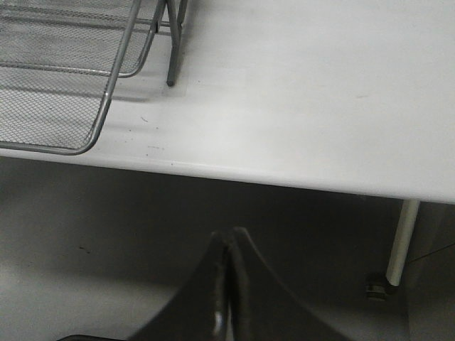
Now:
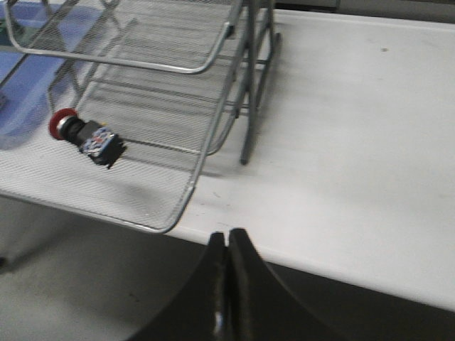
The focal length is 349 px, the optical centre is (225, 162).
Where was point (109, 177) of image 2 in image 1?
[22, 112]
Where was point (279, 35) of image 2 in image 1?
out of view
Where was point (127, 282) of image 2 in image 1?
[76, 236]
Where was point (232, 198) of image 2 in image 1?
[160, 121]
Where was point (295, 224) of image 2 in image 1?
[226, 140]
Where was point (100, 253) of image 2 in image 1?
[42, 212]
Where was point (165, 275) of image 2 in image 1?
[115, 224]
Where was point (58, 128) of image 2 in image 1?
out of view
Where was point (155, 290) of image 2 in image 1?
[106, 239]
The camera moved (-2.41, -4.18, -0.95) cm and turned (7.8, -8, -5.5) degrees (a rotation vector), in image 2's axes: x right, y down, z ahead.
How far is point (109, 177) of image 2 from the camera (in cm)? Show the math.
Match in image 1: (22, 112)
Lens distortion: small
Without the rotation = (22, 112) rotated by (-7.8, 8, 5.5) degrees = (88, 146)
Shift in y = 146 - 177 = -31 px
Pixels from centre = 146 - 162 = -16 px
Depth = (focal length * move down - pixels from centre * move ahead) / shift = (349 * (-4.18) - (-16) * (-0.95)) / (-31) = (-1458.82 - 15.2) / (-31) = -1474.02 / (-31) = 47.5 cm
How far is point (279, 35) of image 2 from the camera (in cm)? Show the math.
Match in image 1: out of view, so can't triangulate
Depth ~ 60.8 cm
